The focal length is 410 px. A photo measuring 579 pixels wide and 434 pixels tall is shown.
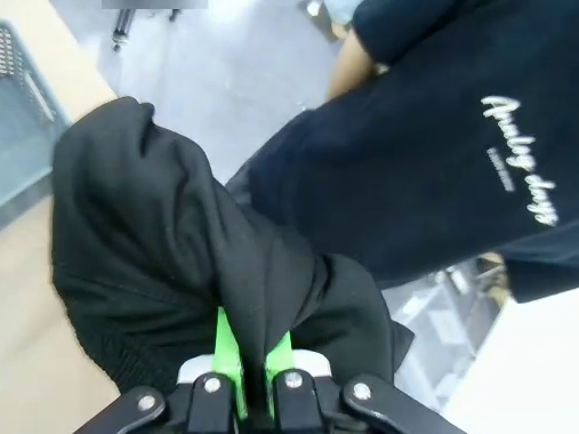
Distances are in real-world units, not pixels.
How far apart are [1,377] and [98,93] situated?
42.2 cm

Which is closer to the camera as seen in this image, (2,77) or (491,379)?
(2,77)

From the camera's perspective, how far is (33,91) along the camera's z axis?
44.5 cm

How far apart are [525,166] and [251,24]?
5.648ft

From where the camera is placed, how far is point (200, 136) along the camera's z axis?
1587mm

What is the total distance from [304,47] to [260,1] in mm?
320

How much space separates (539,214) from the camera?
15.35 inches

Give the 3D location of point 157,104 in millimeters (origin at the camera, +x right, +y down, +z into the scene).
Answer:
(-512, -440, 1525)

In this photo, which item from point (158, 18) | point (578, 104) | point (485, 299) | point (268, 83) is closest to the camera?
point (578, 104)

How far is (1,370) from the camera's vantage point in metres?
0.41

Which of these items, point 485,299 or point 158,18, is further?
point 485,299

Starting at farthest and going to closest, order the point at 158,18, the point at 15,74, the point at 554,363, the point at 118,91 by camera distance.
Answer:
the point at 158,18
the point at 118,91
the point at 554,363
the point at 15,74

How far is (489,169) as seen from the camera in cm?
40.7

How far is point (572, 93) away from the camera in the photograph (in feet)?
1.04

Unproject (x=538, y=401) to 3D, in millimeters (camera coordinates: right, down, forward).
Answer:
(709, 514, 945)

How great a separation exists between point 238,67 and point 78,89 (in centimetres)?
128.3

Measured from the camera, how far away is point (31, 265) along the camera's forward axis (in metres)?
0.47

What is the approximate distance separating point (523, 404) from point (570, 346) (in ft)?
1.14

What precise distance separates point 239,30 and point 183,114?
0.53 meters

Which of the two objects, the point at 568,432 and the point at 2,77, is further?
the point at 568,432

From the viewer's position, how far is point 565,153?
1.128ft

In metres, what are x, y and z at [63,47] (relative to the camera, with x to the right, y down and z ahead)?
(-0.344, -0.263, 0.536)

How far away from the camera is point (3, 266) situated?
1.462 feet
